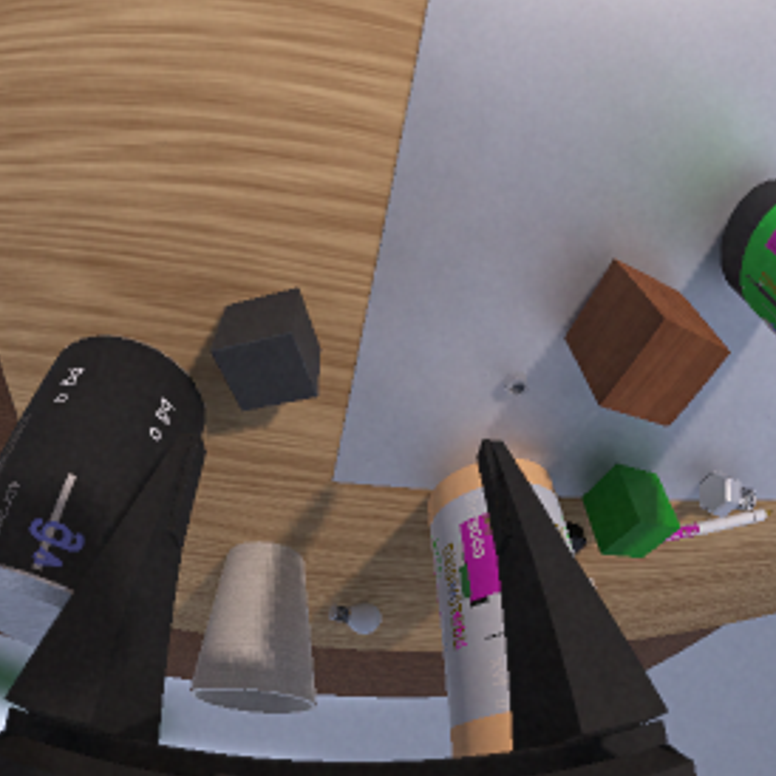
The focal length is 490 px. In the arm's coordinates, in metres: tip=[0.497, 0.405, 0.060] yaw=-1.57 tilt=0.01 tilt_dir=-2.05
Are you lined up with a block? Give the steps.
Block: pixel (267, 349)
Spot straight below the gripper: (342, 327)
Gap right in the image ~ -0.024 m
Gap up in the image ~ 0.011 m, ignoring height (the point only appears below the landing spot because of the viewpoint)
Image right, in the arm's axes = (cos(yaw), sin(yaw)) = (cos(-1.57), sin(-1.57)) = (0.001, -1.000)
Image up, in the arm's axes = (-sin(yaw), cos(yaw)) = (1.000, 0.001)
Move = gap right * image right + gap up * image up = -0.024 * (0.001, -1.000) + 0.011 * (1.000, 0.001) = (0.011, 0.024) m
Target = tip + move = (0.497, 0.405) + (0.011, 0.024) = (0.508, 0.429) m
Length of the move = sqrt(0.011**2 + 0.024**2) = 0.026 m
Lined up (within 0.02 m)? 0.026 >= 0.02, so no
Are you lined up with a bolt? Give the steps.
Bolt: pixel (723, 494)
Spot straight below the gripper: (342, 327)
Gap right in the image ~ 0.232 m
Gap up in the image ~ -0.092 m
Image right, in the arm's axes = (cos(yaw), sin(yaw)) = (cos(-1.57), sin(-1.57)) = (0.001, -1.000)
Image up, in the arm's axes = (-sin(yaw), cos(yaw)) = (1.000, 0.001)
Move = gap right * image right + gap up * image up = 0.232 * (0.001, -1.000) + (-0.092) * (1.000, 0.001) = (-0.092, -0.232) m
Target = tip + move = (0.497, 0.405) + (-0.092, -0.232) = (0.405, 0.173) m
Length of the move = sqrt((-0.092)**2 + (-0.232)**2) = 0.250 m
Lined up (within 0.02 m)? 0.250 >= 0.02, so no
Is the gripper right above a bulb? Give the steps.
Bulb: pixel (358, 615)
Spot straight below the gripper: (342, 327)
Gap right in the image ~ 0.014 m
Gap up in the image ~ -0.236 m
Image right, in the arm's axes = (cos(yaw), sin(yaw)) = (cos(-1.57), sin(-1.57)) = (0.001, -1.000)
Image up, in the arm's axes = (-sin(yaw), cos(yaw)) = (1.000, 0.001)
Move = gap right * image right + gap up * image up = 0.014 * (0.001, -1.000) + (-0.236) * (1.000, 0.001) = (-0.236, -0.014) m
Target = tip + move = (0.497, 0.405) + (-0.236, -0.014) = (0.261, 0.391) m
Length of the move = sqrt((-0.236)**2 + (-0.014)**2) = 0.236 m
Lined up (within 0.02 m)? 0.236 >= 0.02, so no
